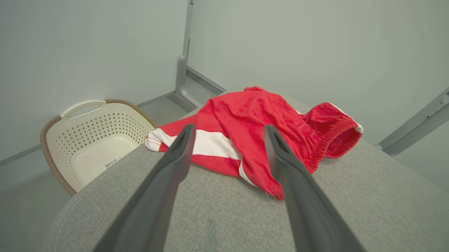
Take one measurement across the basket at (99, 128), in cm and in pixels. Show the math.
Actual size ≈ 27.3 cm
Opposite edges: (49, 167), (132, 104)
Size in pixels = √((132 − 49)² + (167 − 104)²) = 104 px
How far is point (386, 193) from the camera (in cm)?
26.8
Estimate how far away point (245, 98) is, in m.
0.302
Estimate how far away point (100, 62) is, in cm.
45.3
